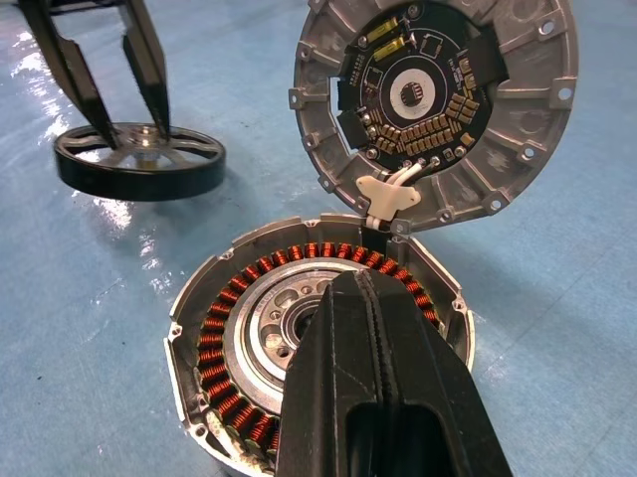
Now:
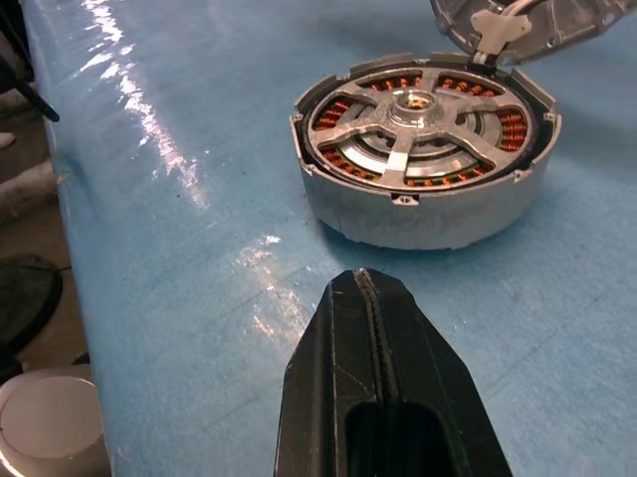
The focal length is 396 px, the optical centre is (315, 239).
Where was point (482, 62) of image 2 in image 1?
[375, 227]
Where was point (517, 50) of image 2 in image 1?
[409, 219]
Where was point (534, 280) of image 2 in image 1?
out of view
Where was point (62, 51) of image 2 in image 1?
out of view
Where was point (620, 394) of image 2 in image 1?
out of view
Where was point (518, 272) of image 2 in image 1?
out of view
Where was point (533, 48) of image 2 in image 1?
[426, 219]
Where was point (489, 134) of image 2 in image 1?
hidden
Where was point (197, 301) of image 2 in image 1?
out of view
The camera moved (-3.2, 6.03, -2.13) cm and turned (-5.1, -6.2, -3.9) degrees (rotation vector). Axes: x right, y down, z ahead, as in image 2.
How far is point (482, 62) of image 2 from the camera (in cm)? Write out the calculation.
Match in image 1: (375, 227)
Lens distortion: small
With the camera's turn undone = (375, 227) rotated by (5.1, 6.2, 3.9) degrees = (422, 197)
Parallax in y = 197 - 62 = 135 px
Pixels from centre = 197 - 239 = -42 px
Depth = (focal length * move down - pixels from centre * move ahead) / parallax = (396 * 6.03 - (-42) * (-2.13)) / 135 = (2387.88 - 89.46) / 135 = 2298.42 / 135 = 17.0 cm
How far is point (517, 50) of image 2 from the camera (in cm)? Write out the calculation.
Match in image 1: (409, 219)
Lens distortion: small
With the camera's turn undone = (409, 219) rotated by (5.1, 6.2, 3.9) degrees = (459, 190)
Parallax in y = 190 - 50 = 140 px
Pixels from centre = 190 - 239 = -49 px
Depth = (focal length * move down - pixels from centre * move ahead) / parallax = (396 * 6.03 - (-49) * (-2.13)) / 140 = (2387.88 - 104.37) / 140 = 2283.51 / 140 = 16.3 cm
